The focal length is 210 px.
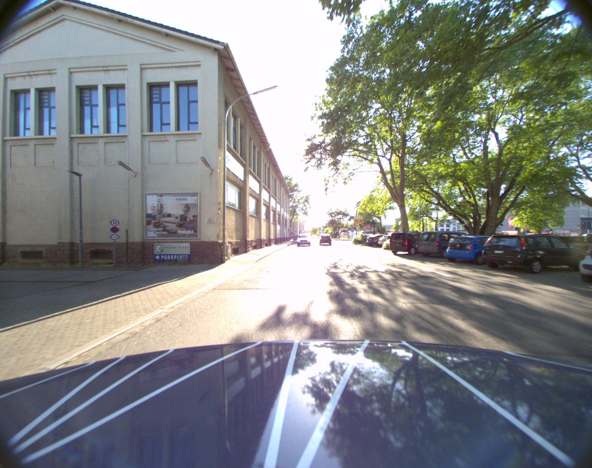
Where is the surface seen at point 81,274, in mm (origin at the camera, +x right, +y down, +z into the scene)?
(-10065, 1765, 9715)

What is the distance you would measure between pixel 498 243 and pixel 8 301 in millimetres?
17634

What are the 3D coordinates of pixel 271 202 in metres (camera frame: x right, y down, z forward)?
(-3.27, -4.28, 26.37)

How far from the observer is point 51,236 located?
11535 millimetres

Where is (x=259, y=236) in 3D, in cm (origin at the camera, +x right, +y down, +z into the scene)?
(-373, 1, 2032)

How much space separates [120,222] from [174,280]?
627 cm

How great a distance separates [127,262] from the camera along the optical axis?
11108 millimetres

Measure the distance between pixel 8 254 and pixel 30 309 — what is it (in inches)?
466

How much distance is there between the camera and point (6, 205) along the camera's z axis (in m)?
11.7

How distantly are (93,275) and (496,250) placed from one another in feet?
58.4

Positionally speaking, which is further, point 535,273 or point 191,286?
point 535,273

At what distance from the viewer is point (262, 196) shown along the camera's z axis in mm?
21381

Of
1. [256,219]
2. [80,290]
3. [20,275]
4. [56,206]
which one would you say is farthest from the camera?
[256,219]

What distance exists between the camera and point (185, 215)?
11011mm

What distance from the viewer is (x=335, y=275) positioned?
826cm

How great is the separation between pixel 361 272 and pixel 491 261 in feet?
19.1

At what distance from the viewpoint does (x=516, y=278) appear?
25.5 ft

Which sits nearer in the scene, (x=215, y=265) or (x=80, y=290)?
(x=80, y=290)

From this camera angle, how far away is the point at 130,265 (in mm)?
11101

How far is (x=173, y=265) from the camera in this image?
11089mm

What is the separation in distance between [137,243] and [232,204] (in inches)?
226

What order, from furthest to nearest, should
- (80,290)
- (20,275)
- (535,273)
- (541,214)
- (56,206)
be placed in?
1. (541,214)
2. (56,206)
3. (20,275)
4. (535,273)
5. (80,290)

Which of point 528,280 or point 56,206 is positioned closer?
point 528,280
